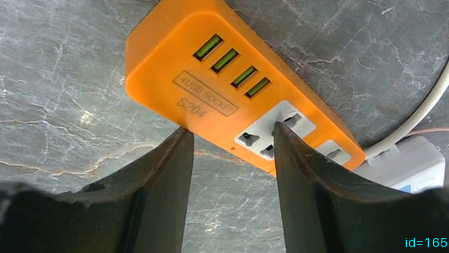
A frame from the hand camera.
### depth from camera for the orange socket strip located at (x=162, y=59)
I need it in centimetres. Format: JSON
{"estimate_cm": 10.5}

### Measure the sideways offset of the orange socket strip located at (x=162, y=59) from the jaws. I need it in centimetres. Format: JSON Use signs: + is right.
{"right_cm": -2.5}

